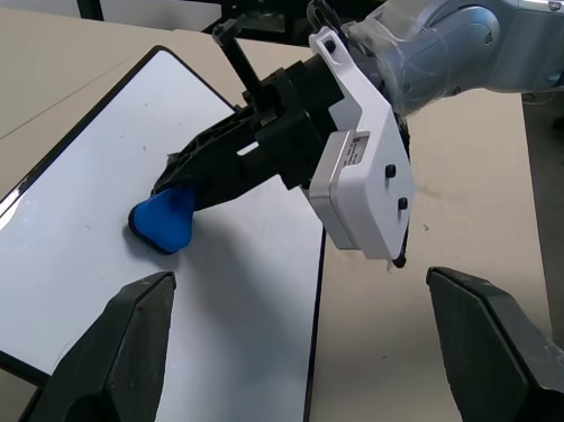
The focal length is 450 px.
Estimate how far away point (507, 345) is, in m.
0.08
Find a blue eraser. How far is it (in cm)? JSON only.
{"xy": [160, 220], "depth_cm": 23.9}
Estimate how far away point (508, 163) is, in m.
0.48
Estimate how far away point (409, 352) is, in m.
0.30
